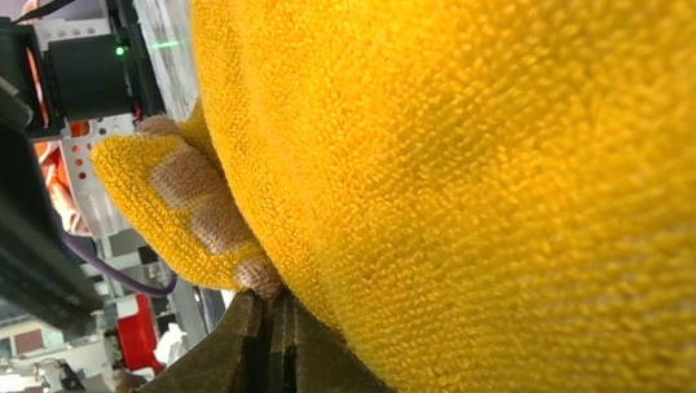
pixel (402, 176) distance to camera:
3.1 in
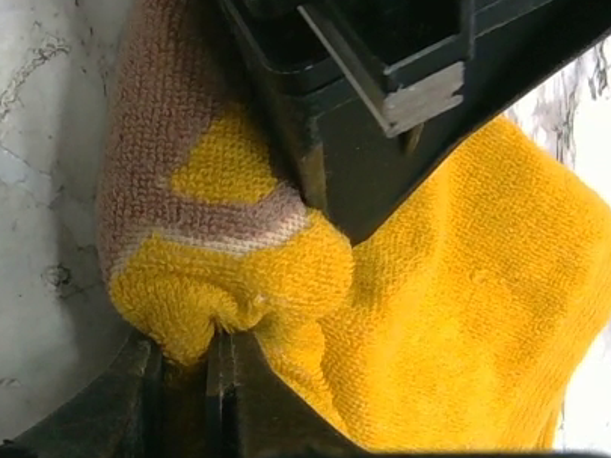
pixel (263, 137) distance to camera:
5.0 in
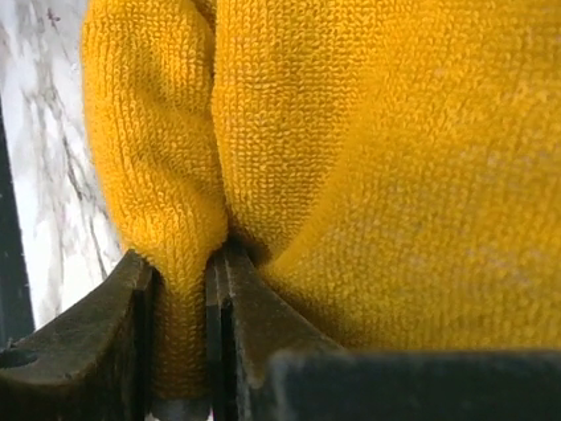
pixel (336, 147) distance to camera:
4.7 in
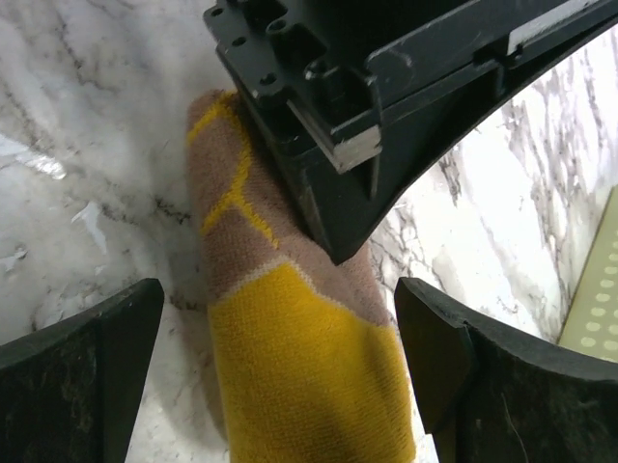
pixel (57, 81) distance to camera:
5.3 in
